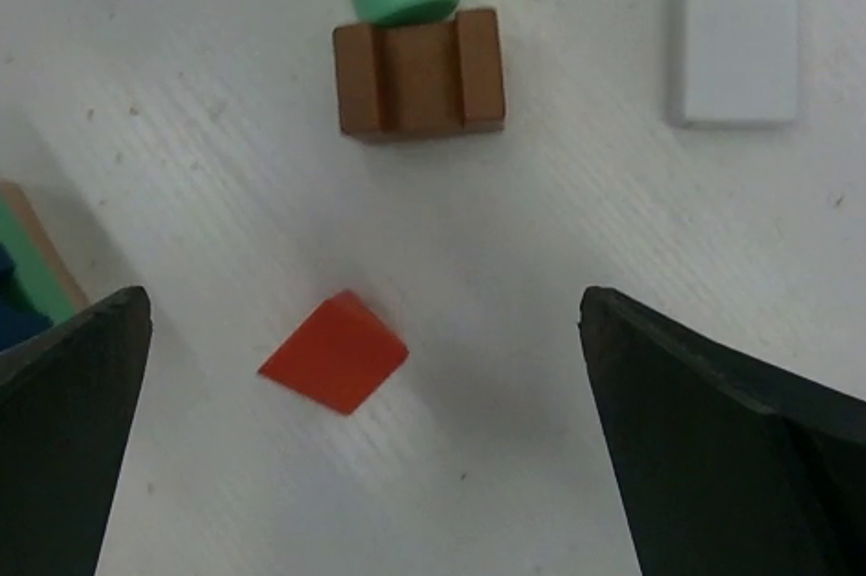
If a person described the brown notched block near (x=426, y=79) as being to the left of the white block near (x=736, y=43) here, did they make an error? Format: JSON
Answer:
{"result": "no"}
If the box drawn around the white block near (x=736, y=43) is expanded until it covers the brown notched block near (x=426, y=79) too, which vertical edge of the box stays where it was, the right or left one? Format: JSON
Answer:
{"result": "right"}
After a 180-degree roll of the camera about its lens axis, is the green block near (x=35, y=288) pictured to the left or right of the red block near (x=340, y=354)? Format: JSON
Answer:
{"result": "right"}
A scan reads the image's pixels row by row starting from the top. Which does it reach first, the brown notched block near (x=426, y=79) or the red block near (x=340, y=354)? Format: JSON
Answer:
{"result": "the brown notched block"}
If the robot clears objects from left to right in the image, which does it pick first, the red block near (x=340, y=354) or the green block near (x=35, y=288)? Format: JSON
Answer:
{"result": "the green block"}
